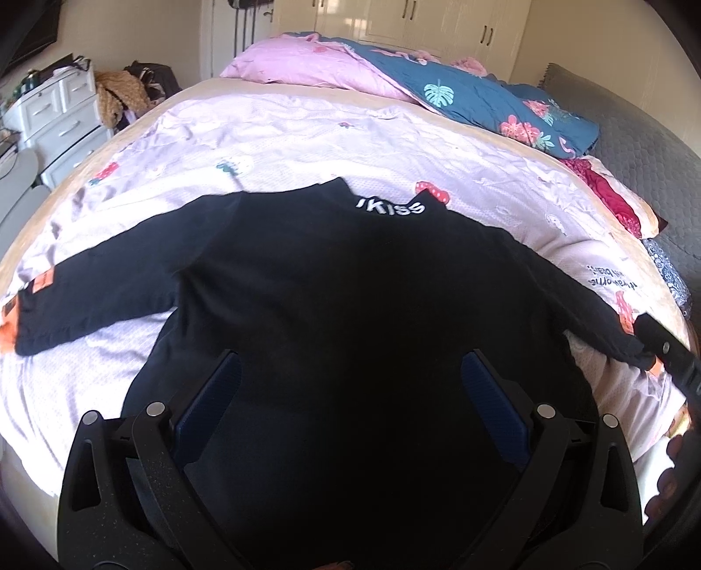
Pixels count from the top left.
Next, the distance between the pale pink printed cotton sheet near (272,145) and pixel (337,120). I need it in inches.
About 7.9 inches.
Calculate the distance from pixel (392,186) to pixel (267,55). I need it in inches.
About 39.0 inches.
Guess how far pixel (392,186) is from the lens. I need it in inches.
About 15.2 inches.
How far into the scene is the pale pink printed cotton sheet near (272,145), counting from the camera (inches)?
About 16.2 inches.
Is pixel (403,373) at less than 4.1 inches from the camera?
No.
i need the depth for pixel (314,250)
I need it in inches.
About 10.3 inches.
